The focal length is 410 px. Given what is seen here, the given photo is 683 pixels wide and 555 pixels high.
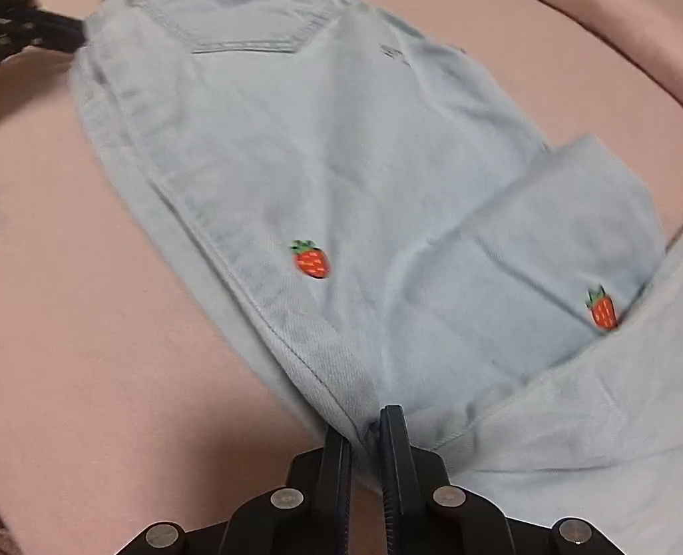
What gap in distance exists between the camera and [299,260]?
0.431 feet

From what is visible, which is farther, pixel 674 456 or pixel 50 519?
pixel 674 456

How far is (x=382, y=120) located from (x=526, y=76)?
166 mm

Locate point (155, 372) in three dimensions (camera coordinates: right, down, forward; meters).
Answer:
(-0.056, 0.027, 0.113)

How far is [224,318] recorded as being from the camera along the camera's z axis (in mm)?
121

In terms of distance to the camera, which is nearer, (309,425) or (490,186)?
(309,425)

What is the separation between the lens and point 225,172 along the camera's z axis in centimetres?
14.4

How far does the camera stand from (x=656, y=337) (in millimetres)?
141

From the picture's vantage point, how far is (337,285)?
5.14 inches

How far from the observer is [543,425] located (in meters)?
0.117

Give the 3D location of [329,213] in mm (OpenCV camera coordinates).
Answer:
(-4, -22, 143)

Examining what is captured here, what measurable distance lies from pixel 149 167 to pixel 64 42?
0.478ft

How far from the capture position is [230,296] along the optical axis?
4.87 inches

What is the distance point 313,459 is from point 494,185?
133 millimetres

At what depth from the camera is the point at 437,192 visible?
0.156m

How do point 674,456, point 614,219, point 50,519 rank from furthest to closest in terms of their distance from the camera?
point 614,219, point 674,456, point 50,519

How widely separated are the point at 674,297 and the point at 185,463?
0.722 ft

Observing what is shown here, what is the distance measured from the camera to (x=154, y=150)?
5.74 inches

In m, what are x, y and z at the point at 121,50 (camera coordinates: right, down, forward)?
(-0.123, -0.128, 0.180)

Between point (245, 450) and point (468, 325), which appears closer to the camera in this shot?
point (245, 450)

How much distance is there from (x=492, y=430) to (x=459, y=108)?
146 mm

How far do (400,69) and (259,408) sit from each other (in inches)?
6.62

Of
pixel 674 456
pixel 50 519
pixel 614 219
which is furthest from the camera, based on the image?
pixel 614 219
